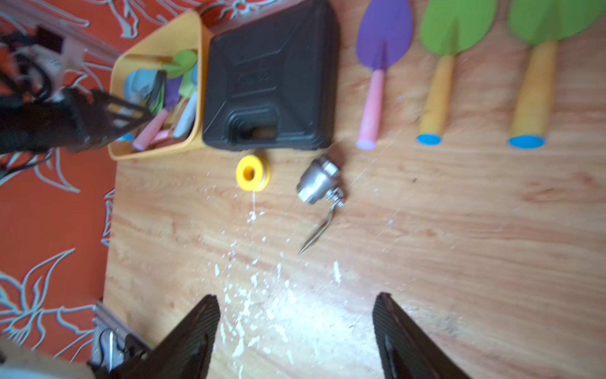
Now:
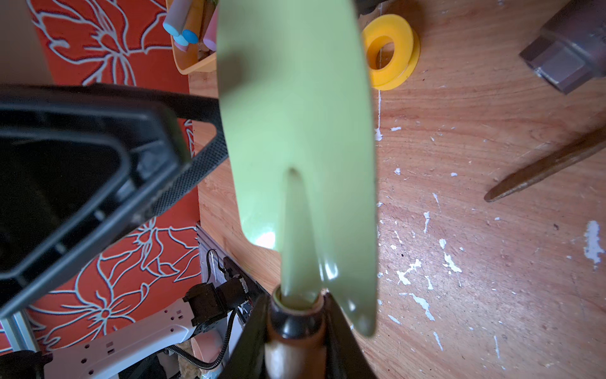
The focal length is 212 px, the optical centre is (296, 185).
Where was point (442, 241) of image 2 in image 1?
[287, 281]
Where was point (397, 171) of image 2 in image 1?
[263, 238]
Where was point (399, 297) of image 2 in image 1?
[268, 330]
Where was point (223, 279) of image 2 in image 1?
[121, 361]
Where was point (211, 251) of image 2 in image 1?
[110, 331]
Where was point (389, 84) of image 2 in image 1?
[255, 188]
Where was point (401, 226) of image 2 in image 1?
[268, 275]
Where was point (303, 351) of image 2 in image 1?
moved
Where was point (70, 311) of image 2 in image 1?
out of view
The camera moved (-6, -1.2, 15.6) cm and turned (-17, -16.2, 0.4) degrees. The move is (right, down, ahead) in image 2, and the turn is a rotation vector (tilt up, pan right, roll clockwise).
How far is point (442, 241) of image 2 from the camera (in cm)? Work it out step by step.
Same point in image 1: (287, 281)
Lens distortion: small, but non-square pixels can throw off triangulation
Estimated depth ≈ 21.5 cm
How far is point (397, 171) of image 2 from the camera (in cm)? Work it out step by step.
Same point in image 1: (263, 238)
Lens distortion: small
Corrected for the turn = (263, 238) rotated by (17, 16.2, -0.4) degrees = (324, 174)
Parallax in x = 324 − 397 = -73 px
Pixels from centre = 324 − 296 = 28 px
Depth = (focal length × move right − pixels from centre × move ahead) / parallax = (212 × (-6) − 28 × 15.6) / (-73) = (-1272 − 436.8) / (-73) = -1708.8 / (-73) = 23.4 cm
